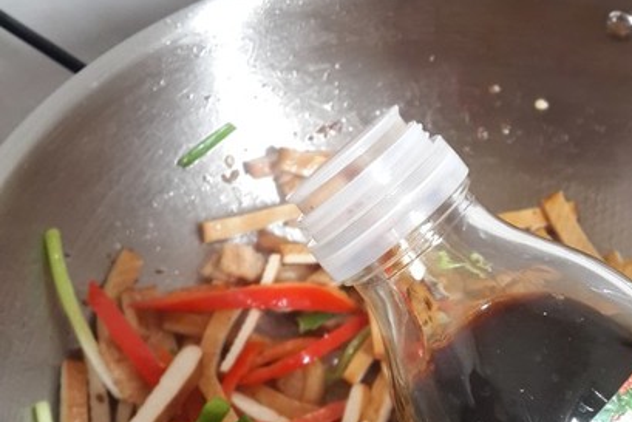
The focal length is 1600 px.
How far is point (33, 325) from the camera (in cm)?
49.8
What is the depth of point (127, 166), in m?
0.517
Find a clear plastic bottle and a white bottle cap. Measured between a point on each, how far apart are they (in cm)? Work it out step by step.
Clear plastic bottle: pixel (564, 415), depth ≈ 35.3 cm
White bottle cap: pixel (376, 193), depth ≈ 33.0 cm
Gap across the image ≈ 6.1 cm
Depth gap = 35.3 − 33.0 = 2.3 cm
Distance = √(gap across the image² + depth gap²) = √(6.1² + 2.3²) = 6.5 cm
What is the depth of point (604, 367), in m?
0.357
